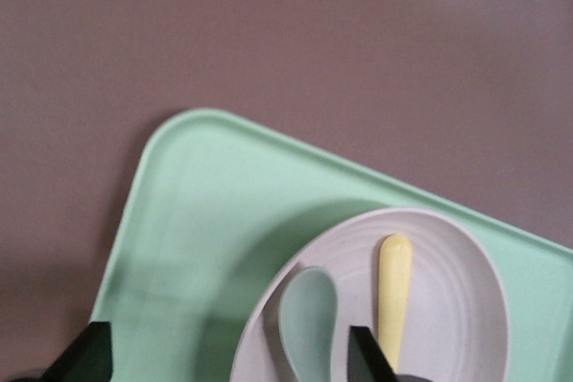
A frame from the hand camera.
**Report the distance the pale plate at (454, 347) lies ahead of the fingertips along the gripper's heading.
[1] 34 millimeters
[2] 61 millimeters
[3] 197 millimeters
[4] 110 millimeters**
[4] 110 millimeters

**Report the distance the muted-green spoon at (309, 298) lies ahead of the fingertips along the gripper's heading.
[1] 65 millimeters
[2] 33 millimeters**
[1] 65 millimeters

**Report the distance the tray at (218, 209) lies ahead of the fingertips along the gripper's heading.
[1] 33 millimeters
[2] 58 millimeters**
[2] 58 millimeters

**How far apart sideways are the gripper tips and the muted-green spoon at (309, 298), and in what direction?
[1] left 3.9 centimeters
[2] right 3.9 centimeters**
[2] right 3.9 centimeters

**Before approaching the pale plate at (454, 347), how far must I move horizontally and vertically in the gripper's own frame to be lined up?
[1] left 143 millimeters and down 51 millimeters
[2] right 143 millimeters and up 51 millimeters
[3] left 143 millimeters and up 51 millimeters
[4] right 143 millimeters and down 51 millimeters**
[4] right 143 millimeters and down 51 millimeters

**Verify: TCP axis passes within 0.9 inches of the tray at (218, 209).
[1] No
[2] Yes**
[1] No

